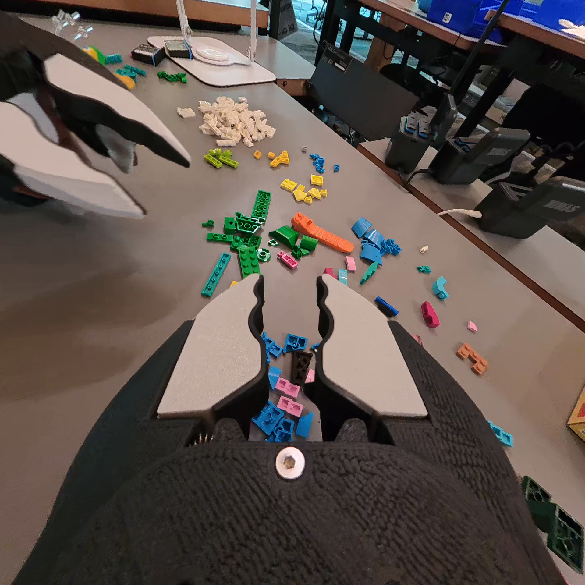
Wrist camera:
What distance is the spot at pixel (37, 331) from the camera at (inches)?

That's 6.4 inches.

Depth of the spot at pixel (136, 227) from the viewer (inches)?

Roughly 9.0 inches from the viewpoint.

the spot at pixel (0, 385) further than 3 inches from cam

Yes

